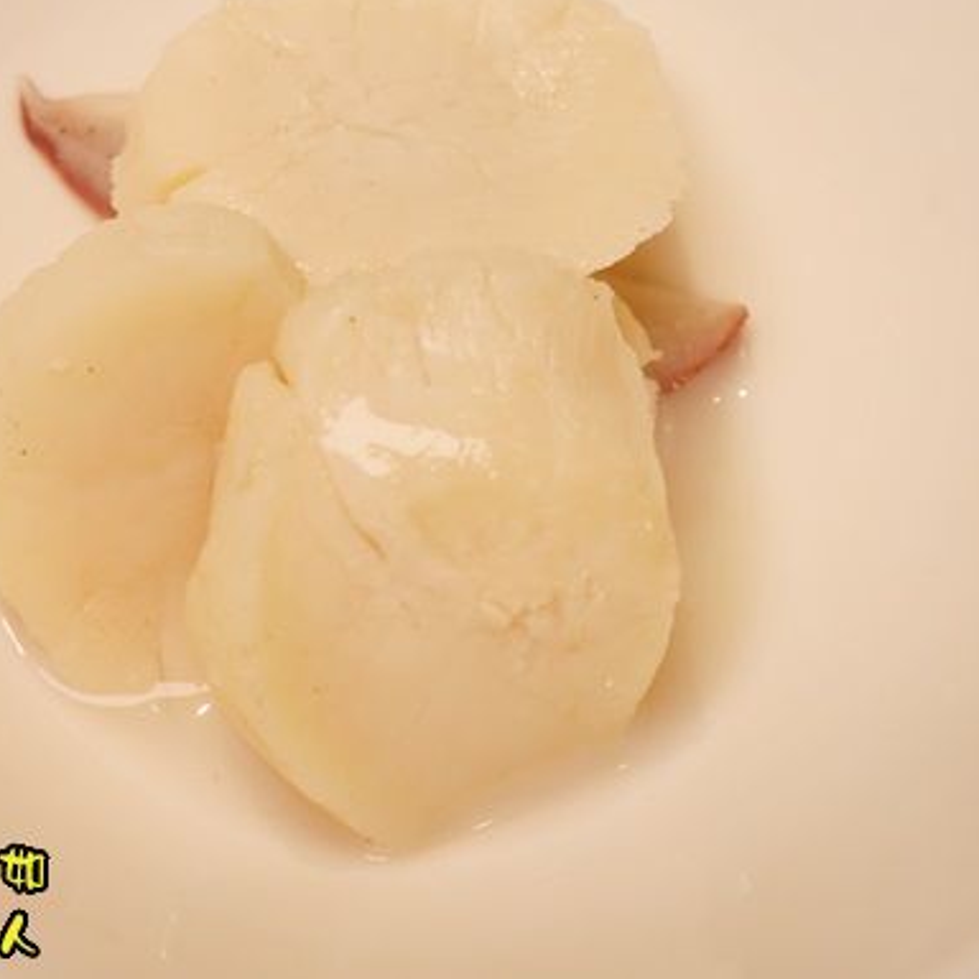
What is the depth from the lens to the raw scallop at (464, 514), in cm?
17.6
